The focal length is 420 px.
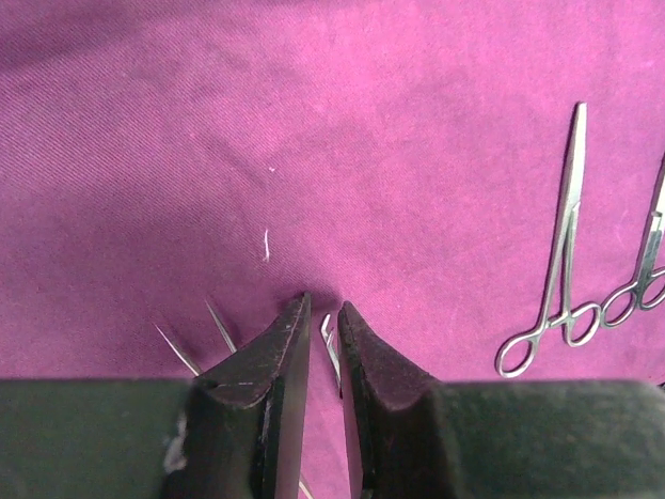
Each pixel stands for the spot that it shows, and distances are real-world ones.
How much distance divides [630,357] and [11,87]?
12.99 inches

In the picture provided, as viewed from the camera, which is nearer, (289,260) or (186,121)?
(186,121)

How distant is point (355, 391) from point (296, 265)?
7.9cm

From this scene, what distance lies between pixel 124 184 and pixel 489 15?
4.65 inches

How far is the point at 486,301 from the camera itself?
19.2 cm

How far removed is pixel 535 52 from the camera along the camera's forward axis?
0.459ft

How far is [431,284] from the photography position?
0.17 m

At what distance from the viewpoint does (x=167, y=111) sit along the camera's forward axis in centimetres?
10.8

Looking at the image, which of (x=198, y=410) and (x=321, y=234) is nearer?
(x=198, y=410)

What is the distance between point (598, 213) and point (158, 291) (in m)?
0.19

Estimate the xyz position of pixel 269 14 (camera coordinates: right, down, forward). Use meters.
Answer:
(-0.016, -0.060, 0.106)

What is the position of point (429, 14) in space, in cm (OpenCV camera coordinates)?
(2.8, -6.8, 12.1)

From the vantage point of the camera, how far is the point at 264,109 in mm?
117

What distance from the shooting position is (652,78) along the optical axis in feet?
0.54

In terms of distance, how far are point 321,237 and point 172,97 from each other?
0.06 m

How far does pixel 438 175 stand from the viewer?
0.15 meters

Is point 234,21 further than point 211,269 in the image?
No

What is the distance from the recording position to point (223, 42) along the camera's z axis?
0.345ft

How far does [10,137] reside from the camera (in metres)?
0.10

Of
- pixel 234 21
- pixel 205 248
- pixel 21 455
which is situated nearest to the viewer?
pixel 21 455

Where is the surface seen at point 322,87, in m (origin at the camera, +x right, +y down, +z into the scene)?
(-0.003, -0.046, 0.120)

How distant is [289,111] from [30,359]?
0.356 ft

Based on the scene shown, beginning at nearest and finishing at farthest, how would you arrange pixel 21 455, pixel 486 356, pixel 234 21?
pixel 21 455
pixel 234 21
pixel 486 356
